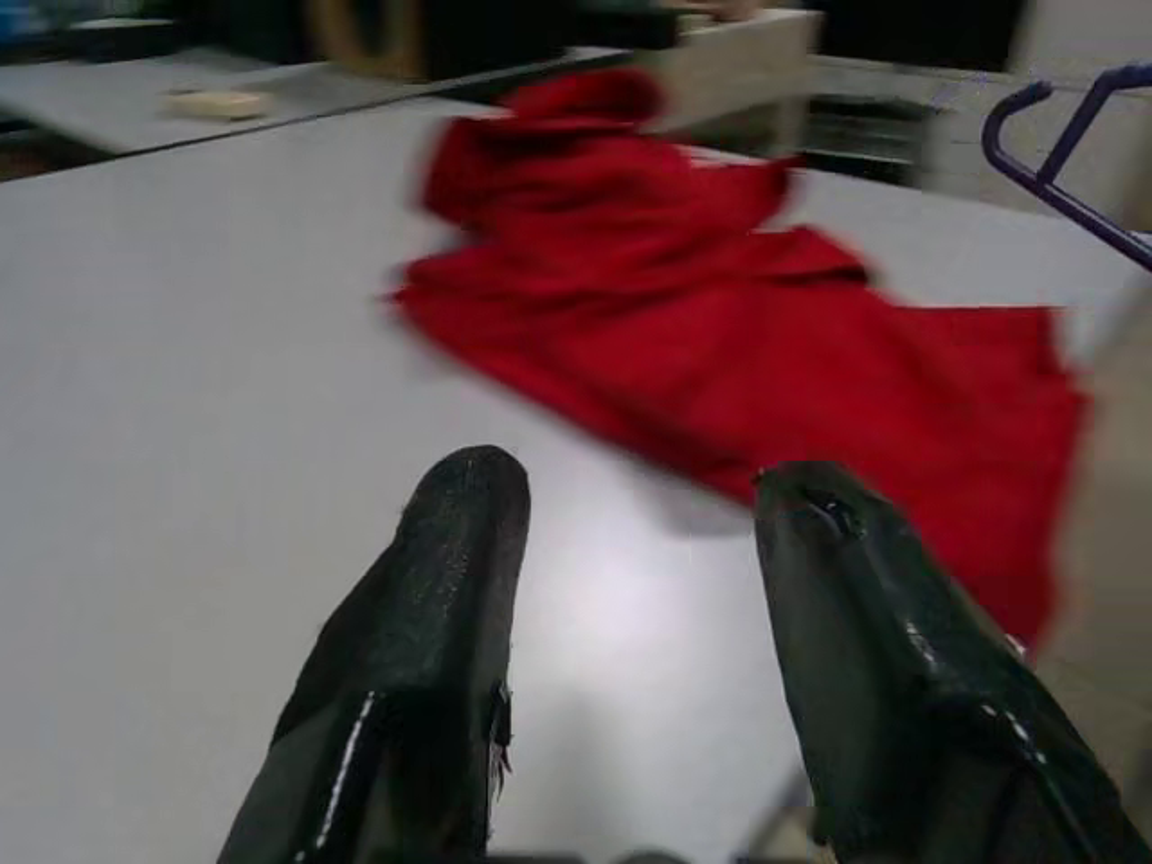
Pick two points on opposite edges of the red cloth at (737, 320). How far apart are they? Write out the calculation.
True size ≈ 27.0 cm
Edge pixels: (438, 154), (1058, 498)
Size in pixels = sqrt((1058 - 438)^2 + (498 - 154)^2) = 709 px
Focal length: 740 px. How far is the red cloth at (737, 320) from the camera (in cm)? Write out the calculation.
Distance from the camera = focal length * true size / size in pixels = 740 * 27.0 / 709 = 28.2 cm
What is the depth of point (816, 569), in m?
0.07
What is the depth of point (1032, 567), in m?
0.21
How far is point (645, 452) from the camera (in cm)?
25.6
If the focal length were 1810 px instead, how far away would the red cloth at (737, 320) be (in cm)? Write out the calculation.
Distance from the camera = focal length * true size / size in pixels = 1810 * 27.0 / 709 = 68.9 cm
